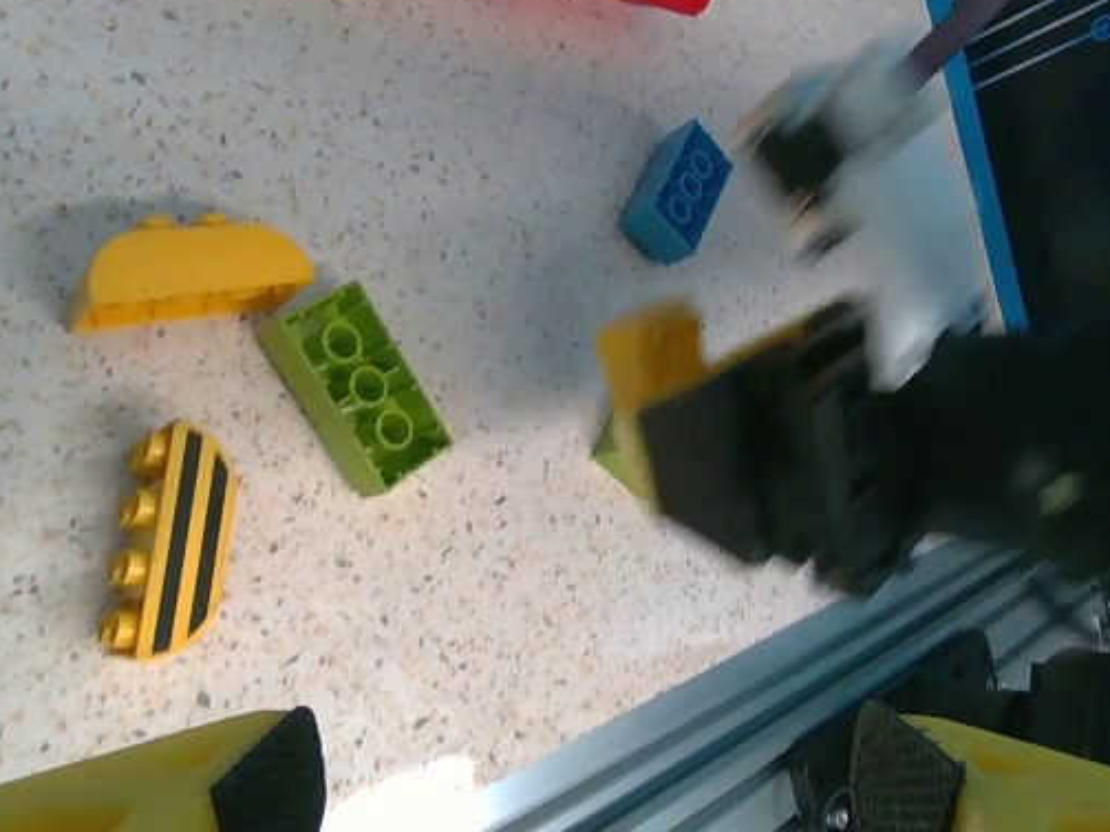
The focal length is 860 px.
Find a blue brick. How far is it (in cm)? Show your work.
Location: (669, 210)
Opposite edges: (642, 174), (713, 210)
Apparent span = √((713 - 642)² + (210 - 174)²) = 80 px
Physical span ≈ 3.7 cm
Distance = focal length · physical span / apparent span = 860 · 3.7 / 80 = 39.8 cm
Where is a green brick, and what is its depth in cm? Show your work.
Location: (329, 349)
Opposite edges: (306, 308), (409, 472)
Apparent span = √((409 - 306)² + (472 - 308)²) = 194 px
Physical span ≈ 6.2 cm
Distance = focal length · physical span / apparent span = 860 · 6.2 / 194 = 27.5 cm
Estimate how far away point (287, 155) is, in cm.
29.5
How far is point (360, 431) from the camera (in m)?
0.279
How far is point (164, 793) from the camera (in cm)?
6.9
